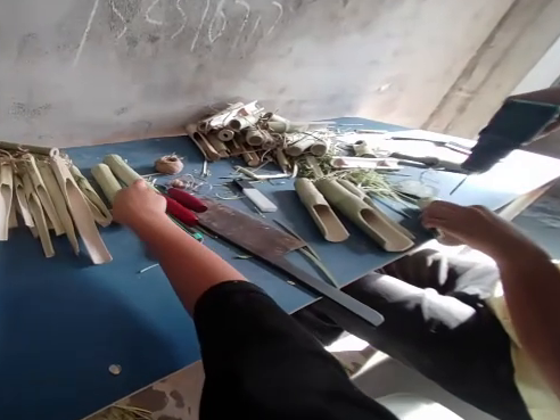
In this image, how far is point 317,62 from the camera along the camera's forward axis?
1.208 metres

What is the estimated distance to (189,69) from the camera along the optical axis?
0.827m

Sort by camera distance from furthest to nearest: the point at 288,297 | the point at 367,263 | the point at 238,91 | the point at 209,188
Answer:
the point at 238,91 → the point at 209,188 → the point at 367,263 → the point at 288,297

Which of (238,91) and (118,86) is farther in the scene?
(238,91)

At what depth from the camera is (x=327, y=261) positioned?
0.546m

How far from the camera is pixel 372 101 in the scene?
1.684 m

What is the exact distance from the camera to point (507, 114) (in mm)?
709

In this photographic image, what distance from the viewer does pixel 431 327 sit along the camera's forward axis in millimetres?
884

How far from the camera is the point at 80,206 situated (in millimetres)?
420

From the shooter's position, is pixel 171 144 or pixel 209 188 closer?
pixel 209 188

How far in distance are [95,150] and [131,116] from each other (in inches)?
5.93

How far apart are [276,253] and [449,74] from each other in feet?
6.012

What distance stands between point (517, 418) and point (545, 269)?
0.450 m

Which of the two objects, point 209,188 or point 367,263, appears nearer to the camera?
point 367,263

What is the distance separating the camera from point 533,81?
1.918 metres

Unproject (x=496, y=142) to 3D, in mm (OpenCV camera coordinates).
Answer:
(299, -142, 731)

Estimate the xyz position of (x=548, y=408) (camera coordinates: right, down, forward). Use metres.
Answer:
(0.407, 0.441, 0.877)

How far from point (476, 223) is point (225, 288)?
0.475m

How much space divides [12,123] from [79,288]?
1.654ft

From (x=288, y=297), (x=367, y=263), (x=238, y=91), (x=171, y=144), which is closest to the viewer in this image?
(x=288, y=297)

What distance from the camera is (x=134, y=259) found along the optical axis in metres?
0.406

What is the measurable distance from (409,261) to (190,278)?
103.8cm

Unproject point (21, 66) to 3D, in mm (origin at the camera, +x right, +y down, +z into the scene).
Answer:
(-434, -346, 506)
